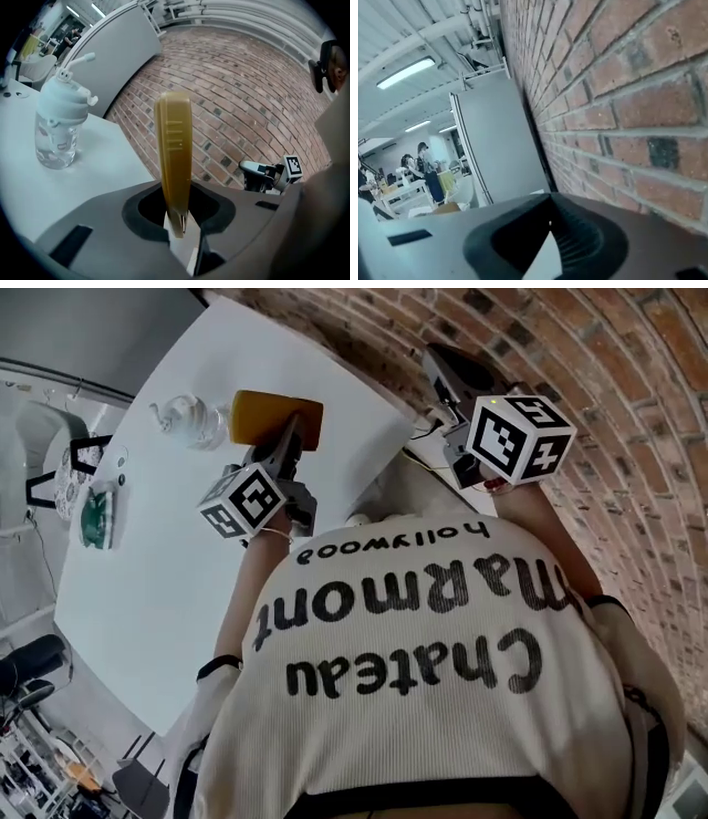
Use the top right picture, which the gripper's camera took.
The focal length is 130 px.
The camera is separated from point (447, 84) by 3.24 metres.
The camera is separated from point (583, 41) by 0.18 metres.
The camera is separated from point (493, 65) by 2.44 metres.
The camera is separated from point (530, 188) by 1.10 metres.
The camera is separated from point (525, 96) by 1.21 metres.
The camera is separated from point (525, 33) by 0.52 metres.
